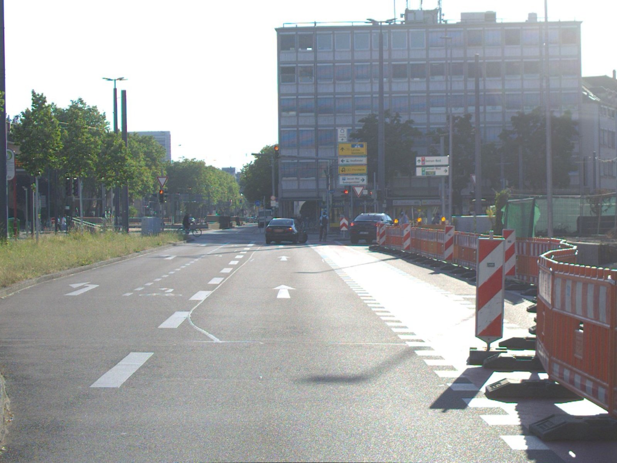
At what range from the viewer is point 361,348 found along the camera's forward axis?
1554 cm

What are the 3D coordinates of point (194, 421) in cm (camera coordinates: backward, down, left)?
(-977, 139, 84)

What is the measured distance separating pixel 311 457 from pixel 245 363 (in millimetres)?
5412

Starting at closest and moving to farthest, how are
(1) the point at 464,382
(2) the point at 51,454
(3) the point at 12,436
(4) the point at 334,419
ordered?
(2) the point at 51,454
(3) the point at 12,436
(4) the point at 334,419
(1) the point at 464,382

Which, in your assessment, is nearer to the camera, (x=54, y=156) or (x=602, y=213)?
(x=54, y=156)

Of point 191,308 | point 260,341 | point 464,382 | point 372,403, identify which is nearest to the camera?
point 372,403

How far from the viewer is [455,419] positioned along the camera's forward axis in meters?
10.1

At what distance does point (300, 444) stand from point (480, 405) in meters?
2.50

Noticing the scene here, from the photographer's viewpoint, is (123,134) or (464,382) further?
(123,134)

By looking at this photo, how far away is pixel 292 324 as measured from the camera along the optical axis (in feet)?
61.8

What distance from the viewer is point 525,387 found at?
11.1 metres

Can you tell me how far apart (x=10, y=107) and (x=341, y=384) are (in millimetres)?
24960

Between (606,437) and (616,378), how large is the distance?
22.5 inches

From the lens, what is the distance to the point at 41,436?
907 cm

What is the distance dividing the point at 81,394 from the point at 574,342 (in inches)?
163

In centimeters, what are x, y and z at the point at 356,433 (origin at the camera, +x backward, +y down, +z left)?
(-942, 143, -34)

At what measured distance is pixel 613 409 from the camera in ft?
30.2

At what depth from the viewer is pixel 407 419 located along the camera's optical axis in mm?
10061

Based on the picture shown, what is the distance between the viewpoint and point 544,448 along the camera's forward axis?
880 cm

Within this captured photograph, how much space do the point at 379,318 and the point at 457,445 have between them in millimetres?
11083

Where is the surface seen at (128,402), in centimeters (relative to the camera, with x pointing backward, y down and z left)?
(-1072, 138, 146)

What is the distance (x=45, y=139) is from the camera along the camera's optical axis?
44.6 meters
